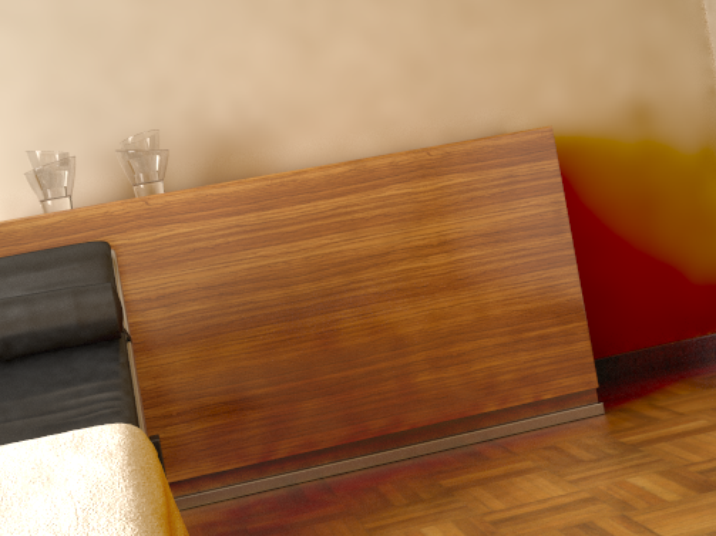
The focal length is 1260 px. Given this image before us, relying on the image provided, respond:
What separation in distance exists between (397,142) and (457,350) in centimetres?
79

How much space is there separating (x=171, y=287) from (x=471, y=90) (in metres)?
1.27

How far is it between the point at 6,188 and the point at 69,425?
1.48 meters

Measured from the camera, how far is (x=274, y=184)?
143 inches

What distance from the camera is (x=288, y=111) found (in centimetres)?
409

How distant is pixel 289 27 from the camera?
4083 millimetres

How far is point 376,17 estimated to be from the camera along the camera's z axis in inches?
163

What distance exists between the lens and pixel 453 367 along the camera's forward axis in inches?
148

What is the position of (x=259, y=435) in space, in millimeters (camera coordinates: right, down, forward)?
(-281, 481, 3657)

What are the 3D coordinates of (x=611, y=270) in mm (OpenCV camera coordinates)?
(871, 9, 4300)

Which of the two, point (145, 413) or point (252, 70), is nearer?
point (145, 413)

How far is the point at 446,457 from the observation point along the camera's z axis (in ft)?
12.1

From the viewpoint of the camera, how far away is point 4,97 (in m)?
3.93

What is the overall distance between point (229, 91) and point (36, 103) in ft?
1.98

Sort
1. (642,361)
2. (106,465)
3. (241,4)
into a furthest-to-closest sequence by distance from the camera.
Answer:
(642,361) → (241,4) → (106,465)

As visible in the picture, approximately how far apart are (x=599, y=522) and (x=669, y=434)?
762 mm

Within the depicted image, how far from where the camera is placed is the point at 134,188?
3.72 meters

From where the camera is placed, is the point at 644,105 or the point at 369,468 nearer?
the point at 369,468

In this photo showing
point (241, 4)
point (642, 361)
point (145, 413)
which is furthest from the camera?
point (642, 361)

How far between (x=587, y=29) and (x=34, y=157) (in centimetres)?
189

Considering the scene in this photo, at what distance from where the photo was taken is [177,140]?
13.2 feet

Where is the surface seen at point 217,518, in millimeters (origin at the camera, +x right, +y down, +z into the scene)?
(-380, 675, 3459)

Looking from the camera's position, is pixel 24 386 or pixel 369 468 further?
pixel 369 468
